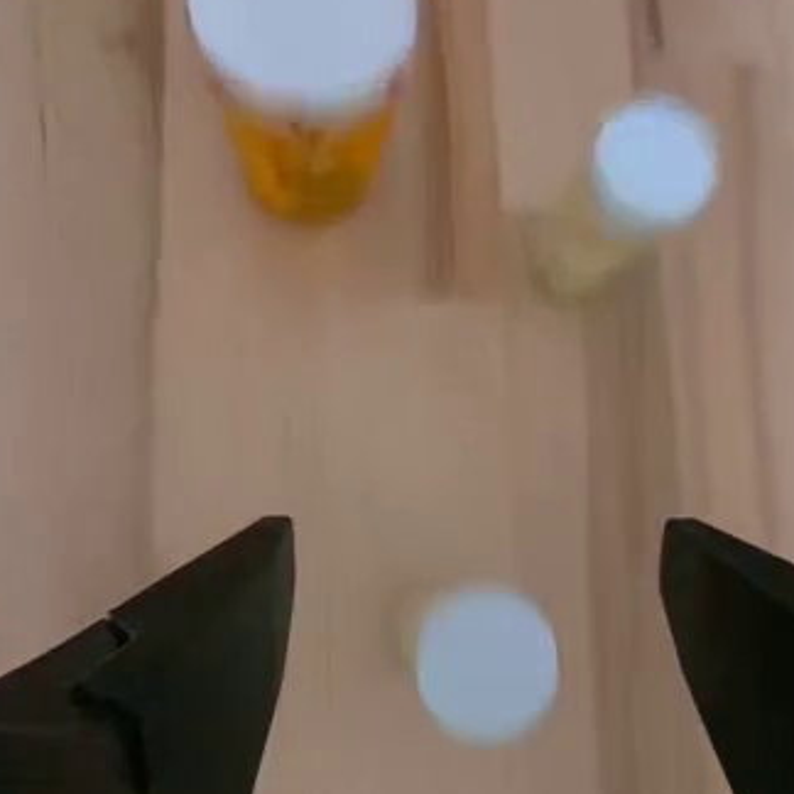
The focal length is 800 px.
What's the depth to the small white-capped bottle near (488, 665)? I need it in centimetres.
14.2 cm
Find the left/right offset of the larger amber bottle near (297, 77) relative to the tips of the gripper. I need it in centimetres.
Left by 3.4 cm
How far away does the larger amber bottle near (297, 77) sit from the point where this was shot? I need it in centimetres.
15.2 cm
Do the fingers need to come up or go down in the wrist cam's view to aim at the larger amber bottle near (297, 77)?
Up
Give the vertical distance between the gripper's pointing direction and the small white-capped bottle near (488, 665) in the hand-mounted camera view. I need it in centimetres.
Down by 3.7 cm
